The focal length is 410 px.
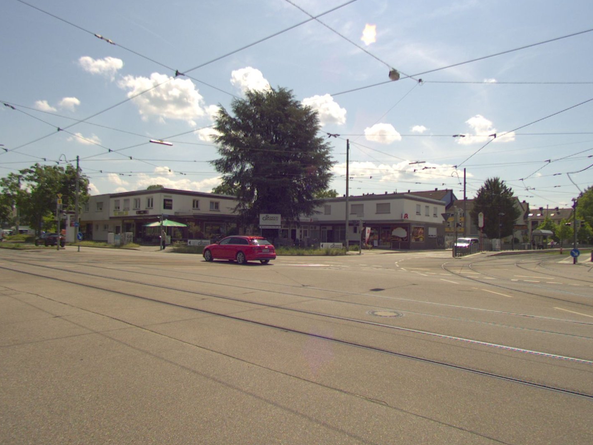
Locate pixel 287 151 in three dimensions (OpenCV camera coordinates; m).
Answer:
(-0.98, -7.64, 45.89)

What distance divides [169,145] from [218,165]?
59.5 ft

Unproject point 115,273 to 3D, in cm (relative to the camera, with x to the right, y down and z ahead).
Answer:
(-705, 192, 1609)

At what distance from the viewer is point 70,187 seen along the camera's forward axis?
56.7 meters

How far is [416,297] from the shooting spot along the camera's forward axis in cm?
1072

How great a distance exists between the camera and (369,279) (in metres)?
14.5

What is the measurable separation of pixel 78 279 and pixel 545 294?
1447 centimetres

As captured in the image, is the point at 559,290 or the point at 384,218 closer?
the point at 559,290

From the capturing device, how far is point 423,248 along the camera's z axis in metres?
57.9

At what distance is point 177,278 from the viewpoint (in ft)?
47.9

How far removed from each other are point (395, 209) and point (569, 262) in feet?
85.6

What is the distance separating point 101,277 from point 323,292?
26.5 ft

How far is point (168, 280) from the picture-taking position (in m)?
13.7

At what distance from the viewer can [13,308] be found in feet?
26.5

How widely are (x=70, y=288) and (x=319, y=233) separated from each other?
177ft

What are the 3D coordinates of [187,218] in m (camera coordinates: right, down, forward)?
(-13.64, -0.51, 51.79)

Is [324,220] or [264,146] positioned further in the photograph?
[324,220]

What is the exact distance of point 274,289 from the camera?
12.0m

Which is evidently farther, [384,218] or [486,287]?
[384,218]

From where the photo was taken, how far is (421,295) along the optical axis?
11181mm

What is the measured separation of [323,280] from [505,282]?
22.1 ft

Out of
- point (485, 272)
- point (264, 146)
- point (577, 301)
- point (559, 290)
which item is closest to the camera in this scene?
point (577, 301)

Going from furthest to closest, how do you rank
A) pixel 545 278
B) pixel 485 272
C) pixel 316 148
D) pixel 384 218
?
1. pixel 384 218
2. pixel 316 148
3. pixel 485 272
4. pixel 545 278
